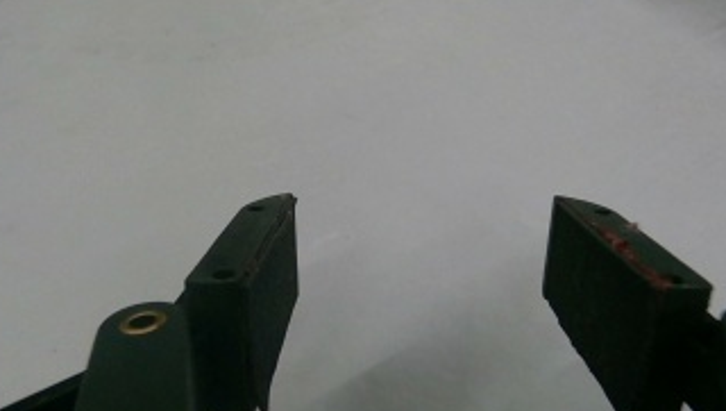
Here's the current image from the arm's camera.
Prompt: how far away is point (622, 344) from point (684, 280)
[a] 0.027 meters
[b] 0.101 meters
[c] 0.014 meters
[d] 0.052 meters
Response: [c]

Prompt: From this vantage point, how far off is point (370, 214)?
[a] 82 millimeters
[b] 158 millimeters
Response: [b]

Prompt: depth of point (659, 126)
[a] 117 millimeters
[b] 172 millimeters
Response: [b]

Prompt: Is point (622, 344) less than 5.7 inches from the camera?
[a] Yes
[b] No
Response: [a]

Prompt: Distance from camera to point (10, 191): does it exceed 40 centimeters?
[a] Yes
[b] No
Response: [b]

